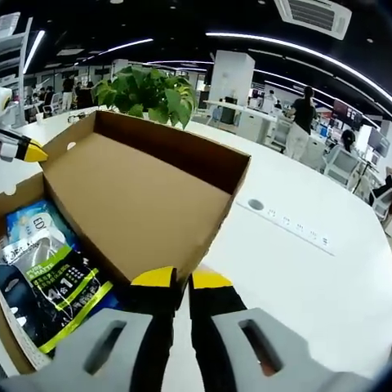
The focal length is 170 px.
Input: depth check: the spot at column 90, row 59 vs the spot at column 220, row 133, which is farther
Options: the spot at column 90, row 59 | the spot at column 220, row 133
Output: the spot at column 90, row 59
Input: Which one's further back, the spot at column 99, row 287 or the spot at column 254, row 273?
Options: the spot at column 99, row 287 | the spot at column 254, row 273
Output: the spot at column 254, row 273
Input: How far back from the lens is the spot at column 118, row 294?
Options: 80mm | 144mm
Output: 144mm
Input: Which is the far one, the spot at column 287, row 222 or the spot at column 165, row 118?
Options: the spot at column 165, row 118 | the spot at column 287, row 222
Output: the spot at column 165, row 118
